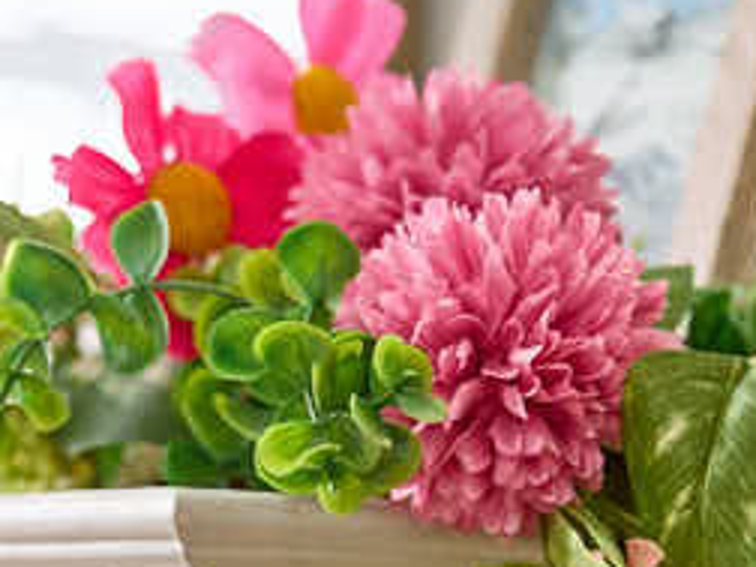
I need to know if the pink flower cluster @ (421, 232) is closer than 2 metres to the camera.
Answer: Yes.
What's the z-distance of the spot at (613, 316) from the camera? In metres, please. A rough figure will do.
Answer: The depth is 0.94 metres.
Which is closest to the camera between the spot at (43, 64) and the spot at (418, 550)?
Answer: Closer: the spot at (418, 550)
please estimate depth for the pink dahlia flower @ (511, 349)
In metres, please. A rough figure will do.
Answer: About 0.93 metres from the camera.
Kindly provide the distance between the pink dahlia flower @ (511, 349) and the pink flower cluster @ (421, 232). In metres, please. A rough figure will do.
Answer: Straight line: 0.03 metres.
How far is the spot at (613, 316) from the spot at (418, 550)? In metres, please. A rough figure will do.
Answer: Straight line: 0.07 metres.
